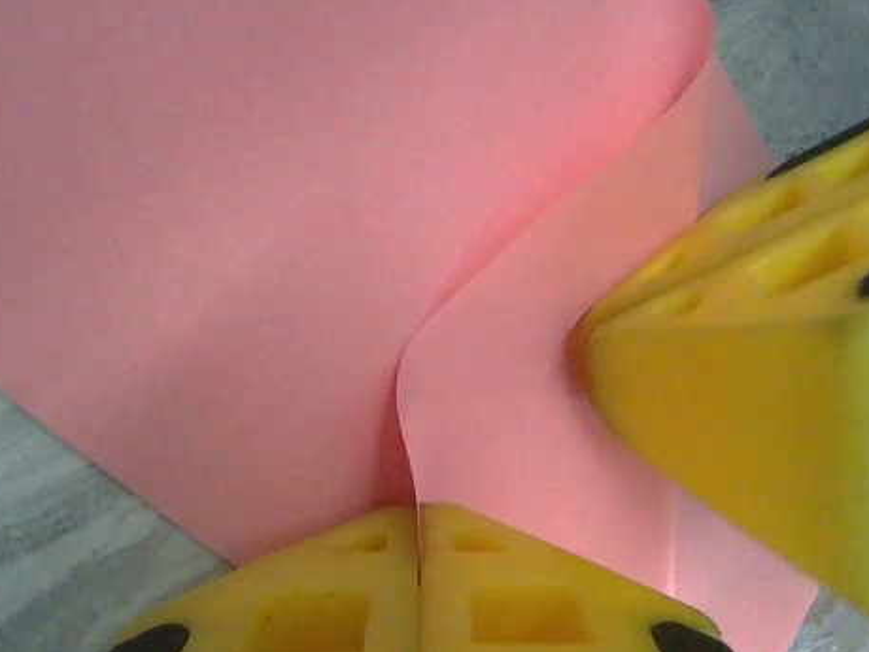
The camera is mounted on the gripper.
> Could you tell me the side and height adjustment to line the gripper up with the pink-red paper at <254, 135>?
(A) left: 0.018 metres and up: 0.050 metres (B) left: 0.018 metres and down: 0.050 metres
(A)
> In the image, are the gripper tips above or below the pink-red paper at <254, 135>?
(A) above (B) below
(B)
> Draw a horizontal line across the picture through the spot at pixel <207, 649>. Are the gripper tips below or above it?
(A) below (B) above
(B)
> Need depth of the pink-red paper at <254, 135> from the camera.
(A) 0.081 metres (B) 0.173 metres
(A)
